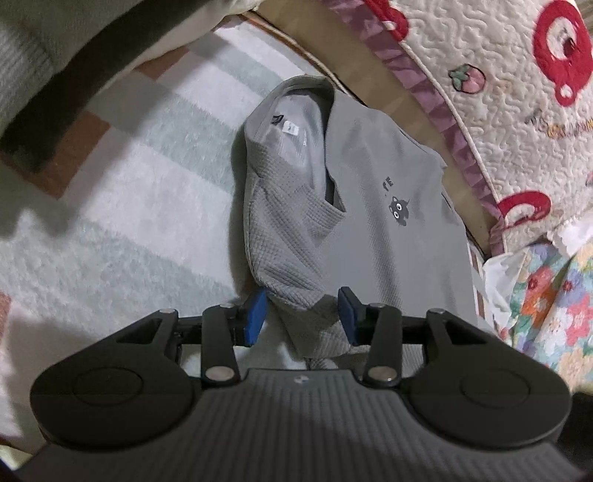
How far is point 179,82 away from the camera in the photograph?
20.5 cm

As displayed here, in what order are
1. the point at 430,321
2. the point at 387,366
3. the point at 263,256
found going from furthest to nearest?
1. the point at 263,256
2. the point at 430,321
3. the point at 387,366

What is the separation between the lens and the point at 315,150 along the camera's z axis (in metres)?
0.287

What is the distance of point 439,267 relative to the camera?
1.320ft

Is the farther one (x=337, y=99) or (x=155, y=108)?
(x=337, y=99)

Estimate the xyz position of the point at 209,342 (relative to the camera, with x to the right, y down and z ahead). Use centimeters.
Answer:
(-2.6, 3.3, 7.3)

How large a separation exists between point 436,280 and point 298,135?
0.293 m

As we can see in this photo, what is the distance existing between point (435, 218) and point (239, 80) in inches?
14.53

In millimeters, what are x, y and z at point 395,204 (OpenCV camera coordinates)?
(132, -33, 359)

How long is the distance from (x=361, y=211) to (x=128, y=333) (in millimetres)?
266

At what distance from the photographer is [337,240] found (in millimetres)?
249

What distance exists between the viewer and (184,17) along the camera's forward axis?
14.8 cm

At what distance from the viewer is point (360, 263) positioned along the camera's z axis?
265 mm

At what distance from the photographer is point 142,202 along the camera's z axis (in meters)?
0.154

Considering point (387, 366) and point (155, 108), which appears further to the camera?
point (155, 108)

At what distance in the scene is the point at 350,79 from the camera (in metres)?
0.440

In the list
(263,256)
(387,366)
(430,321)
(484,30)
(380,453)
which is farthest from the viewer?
(484,30)

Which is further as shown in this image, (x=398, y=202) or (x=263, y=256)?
(x=398, y=202)

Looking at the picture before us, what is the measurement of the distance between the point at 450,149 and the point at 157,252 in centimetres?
57.3

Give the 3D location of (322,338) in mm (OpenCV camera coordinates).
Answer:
(15, 67, 158)

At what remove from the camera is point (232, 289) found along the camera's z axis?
6.92 inches

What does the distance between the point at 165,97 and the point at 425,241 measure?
0.385 meters

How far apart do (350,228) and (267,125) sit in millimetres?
129
